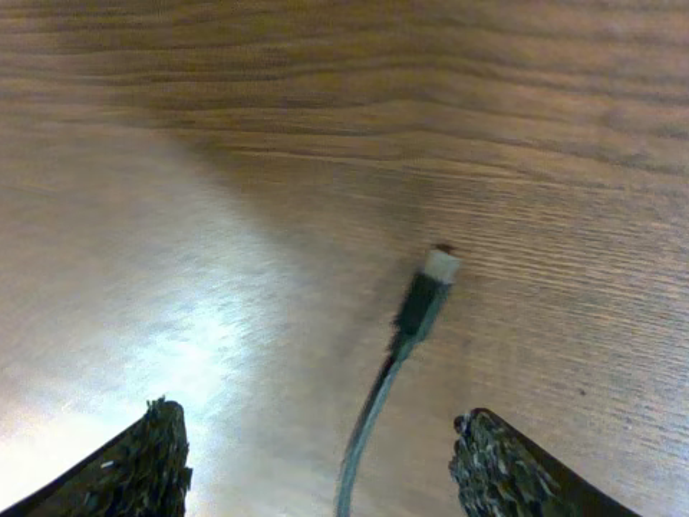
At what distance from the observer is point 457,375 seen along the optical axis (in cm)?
14.5

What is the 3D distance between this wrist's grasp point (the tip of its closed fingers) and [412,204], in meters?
0.07

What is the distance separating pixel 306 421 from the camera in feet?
0.59

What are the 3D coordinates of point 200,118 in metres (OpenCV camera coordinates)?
(-0.049, -0.047, 0.155)

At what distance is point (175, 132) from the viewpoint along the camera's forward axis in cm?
16.2

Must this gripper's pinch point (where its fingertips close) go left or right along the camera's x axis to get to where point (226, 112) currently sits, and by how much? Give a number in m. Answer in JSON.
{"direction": "left", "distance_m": 0.035}

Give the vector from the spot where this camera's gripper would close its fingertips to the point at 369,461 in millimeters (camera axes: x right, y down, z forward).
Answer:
(13, 41, 79)

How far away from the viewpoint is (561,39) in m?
0.10

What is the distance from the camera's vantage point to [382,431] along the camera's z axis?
16.5 cm

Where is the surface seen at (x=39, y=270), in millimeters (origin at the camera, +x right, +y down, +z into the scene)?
(-156, 6, 231)

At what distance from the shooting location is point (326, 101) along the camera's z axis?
133 millimetres

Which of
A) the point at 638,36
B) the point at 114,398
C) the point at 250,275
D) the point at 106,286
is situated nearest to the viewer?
the point at 638,36

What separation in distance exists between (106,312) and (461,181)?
17.6cm

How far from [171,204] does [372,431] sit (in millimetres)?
112

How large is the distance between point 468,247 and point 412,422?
0.07 metres

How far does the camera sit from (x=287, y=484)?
19.9 cm

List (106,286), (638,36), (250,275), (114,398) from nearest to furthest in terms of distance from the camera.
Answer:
(638,36), (250,275), (106,286), (114,398)

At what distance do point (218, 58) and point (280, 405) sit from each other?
12.9cm

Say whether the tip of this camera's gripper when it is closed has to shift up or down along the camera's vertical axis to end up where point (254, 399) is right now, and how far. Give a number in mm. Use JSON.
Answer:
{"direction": "down", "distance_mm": 24}

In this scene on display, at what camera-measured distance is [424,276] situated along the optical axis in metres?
0.13

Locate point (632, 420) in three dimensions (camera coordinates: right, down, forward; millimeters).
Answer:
(77, 43, 126)

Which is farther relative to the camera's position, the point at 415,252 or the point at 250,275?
the point at 250,275

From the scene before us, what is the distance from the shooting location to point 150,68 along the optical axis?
15.7 cm

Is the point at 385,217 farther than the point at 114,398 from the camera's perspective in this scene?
No

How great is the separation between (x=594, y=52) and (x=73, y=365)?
268 millimetres

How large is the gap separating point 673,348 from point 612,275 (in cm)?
2.3

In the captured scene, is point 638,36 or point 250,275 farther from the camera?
point 250,275
